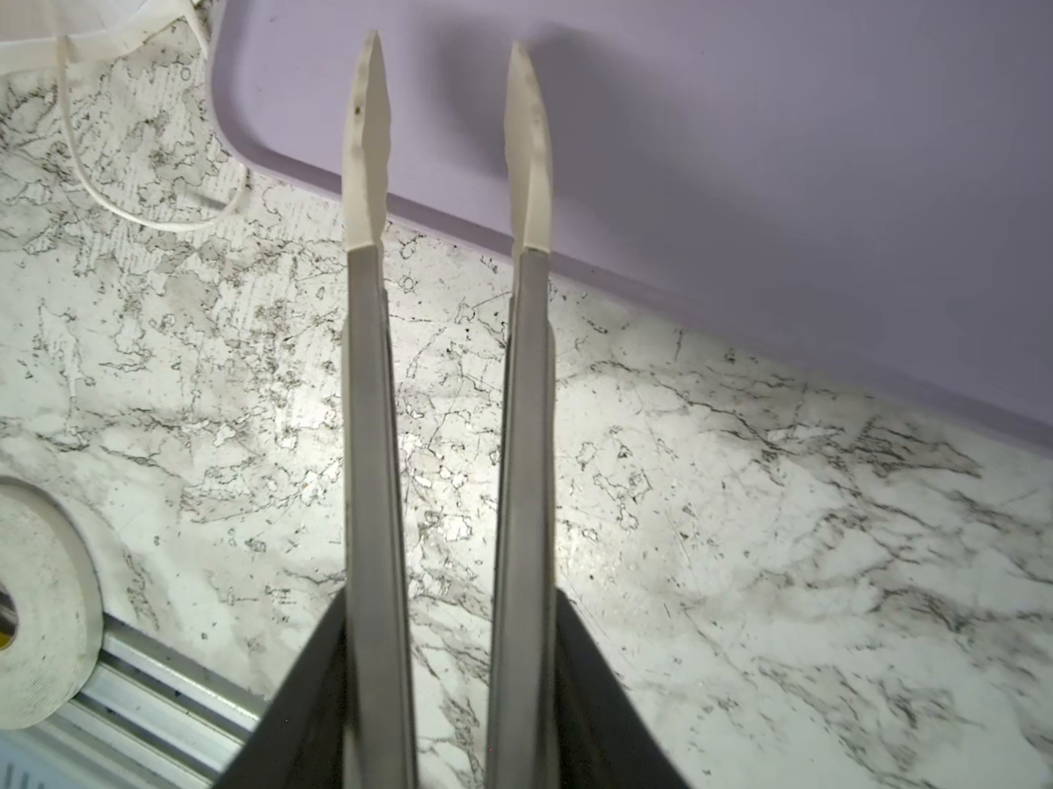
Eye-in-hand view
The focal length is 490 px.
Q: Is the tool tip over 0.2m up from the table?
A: no
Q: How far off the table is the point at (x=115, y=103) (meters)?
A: about 0.000m
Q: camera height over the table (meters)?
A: about 0.201m
